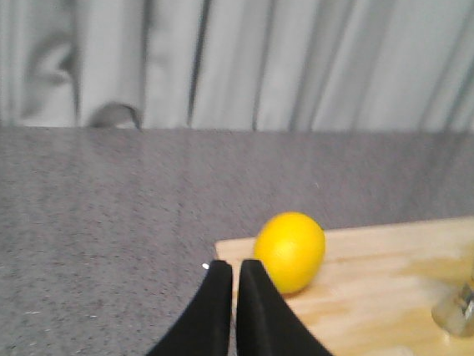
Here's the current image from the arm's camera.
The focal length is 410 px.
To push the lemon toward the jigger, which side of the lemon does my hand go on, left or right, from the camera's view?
left
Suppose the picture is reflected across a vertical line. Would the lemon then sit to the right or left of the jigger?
right
